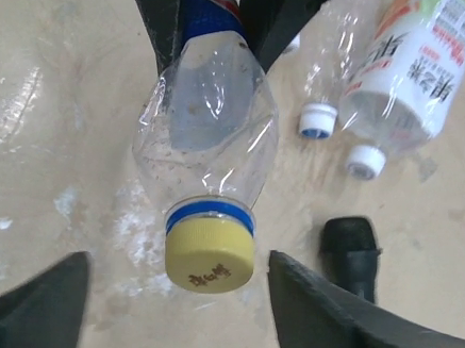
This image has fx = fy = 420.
Question: If x runs from the photo's left edge rightward, is the yellow cap near (209, 250)'s x minus the white cap near (367, 160)'s x negative?
Answer: yes

Question: If the image were rotated by two quarter turns, would the white cap near (367, 160) sit on the right or left?
Answer: left

Question: If a level laser beam moves downward across the image from its top, which of the bottle near (204, 149) or the yellow cap near (209, 250) does it cross first?
Answer: the bottle

Question: If you scatter-plot the objects' pixel coordinates on matplotlib's default y-up axes without inverting them, which of the yellow cap near (209, 250) or the white cap near (367, 160) is plotted higher?
Answer: the yellow cap

